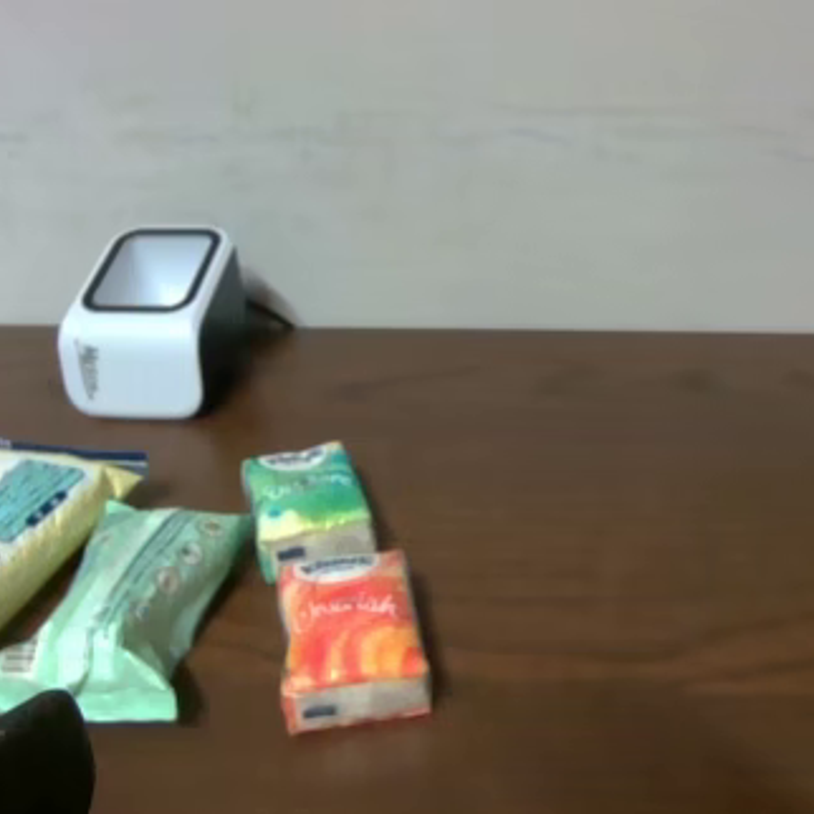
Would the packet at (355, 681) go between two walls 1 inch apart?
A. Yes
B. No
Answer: B.
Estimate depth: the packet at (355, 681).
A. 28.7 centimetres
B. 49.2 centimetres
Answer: A.
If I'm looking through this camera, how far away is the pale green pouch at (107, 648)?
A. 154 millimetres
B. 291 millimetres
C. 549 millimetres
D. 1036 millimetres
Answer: B.
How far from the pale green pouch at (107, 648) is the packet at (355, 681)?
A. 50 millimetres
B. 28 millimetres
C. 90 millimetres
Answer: C.
